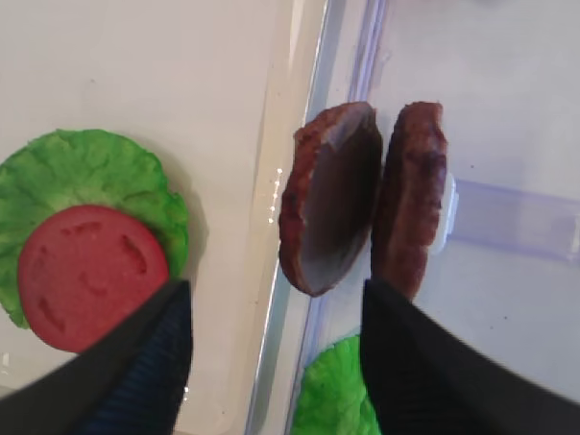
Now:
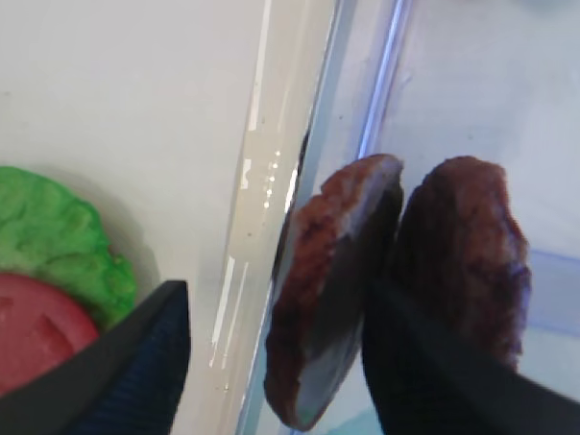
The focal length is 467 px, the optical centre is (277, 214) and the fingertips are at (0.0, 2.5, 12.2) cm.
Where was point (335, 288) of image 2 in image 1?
[322, 182]
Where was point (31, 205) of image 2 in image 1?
[112, 156]
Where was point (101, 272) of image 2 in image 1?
[163, 205]
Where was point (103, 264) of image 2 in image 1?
[164, 199]
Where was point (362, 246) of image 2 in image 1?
[344, 161]
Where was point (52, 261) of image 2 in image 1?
[127, 198]
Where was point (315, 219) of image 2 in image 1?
[307, 133]
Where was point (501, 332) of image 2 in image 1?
[427, 194]
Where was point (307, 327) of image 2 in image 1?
[303, 201]
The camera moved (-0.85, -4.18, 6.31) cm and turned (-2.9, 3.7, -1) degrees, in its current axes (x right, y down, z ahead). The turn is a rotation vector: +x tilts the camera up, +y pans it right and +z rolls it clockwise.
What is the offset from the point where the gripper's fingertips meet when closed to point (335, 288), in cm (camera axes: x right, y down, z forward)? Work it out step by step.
Match in image 1: (322, 182)
Lens distortion: small
Corrected for the turn = (322, 182) rotated by (2.9, -3.7, 1) degrees = (293, 159)
Shift in y = 159 − 288 = -129 px
Pixels from centre = 159 − 214 = -55 px
Depth = (focal length × move down − pixels from centre × move ahead) ÷ shift = (467 × (-4.18) − (-55) × 6.31) ÷ (-129) = (-1952.06 − (-347.05)) ÷ (-129) = -1605.01 ÷ (-129) = 12.4 cm
Right of the camera = (x − centre x) × depth ÷ focal length = (335 − 277) × 12.4 ÷ 467 = 1.5 cm
Down from the camera = (y − centre y) × depth ÷ focal length = (288 − 214) × 12.4 ÷ 467 = 2.0 cm
From the fingertips = (right, down, depth) − fingertips = (1.5, 2.0, 12.4) − (0.0, 2.5, 12.2) = (1.5, -0.5, 0.2) cm
Between the fingers? yes
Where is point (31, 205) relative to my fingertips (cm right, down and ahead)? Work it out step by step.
Match in image 1: (112, 156)
Lens distortion: small
Corrected for the turn = (112, 156) rotated by (2.9, -3.7, 1) degrees = (77, 127)
Shift in y = 127 − 205 = -78 px
Pixels from centre = 127 − 214 = -87 px
Depth = (focal length × move down − pixels from centre × move ahead) ÷ shift = (467 × (-4.18) − (-87) × 6.31) ÷ (-78) = (-1952.06 − (-548.97)) ÷ (-78) = -1403.09 ÷ (-78) = 18.0 cm
Right of the camera = (x − centre x) × depth ÷ focal length = (31 − 277) × 18.0 ÷ 467 = -9.5 cm
Down from the camera = (y − centre y) × depth ÷ focal length = (205 − 214) × 18.0 ÷ 467 = -0.3 cm
From the fingertips = (right, down, depth) − fingertips = (-9.5, -0.3, 18.0) − (0.0, 2.5, 12.2) = (-9.5, -2.8, 5.8) cm
Between the fingers? no
